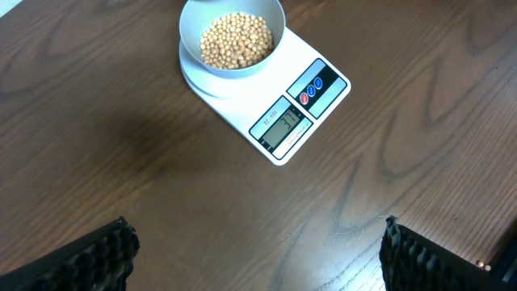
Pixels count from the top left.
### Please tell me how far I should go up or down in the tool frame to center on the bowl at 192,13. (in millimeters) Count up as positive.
+77

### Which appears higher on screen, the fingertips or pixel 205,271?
The fingertips.

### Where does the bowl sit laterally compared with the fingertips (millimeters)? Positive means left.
+81

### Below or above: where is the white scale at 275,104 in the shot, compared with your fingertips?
Above.

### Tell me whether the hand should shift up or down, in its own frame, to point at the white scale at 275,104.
down

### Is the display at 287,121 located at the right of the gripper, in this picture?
Yes.

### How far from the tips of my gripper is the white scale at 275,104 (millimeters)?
262

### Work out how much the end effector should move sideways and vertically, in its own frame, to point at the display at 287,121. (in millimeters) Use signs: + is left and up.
(-36, -49)

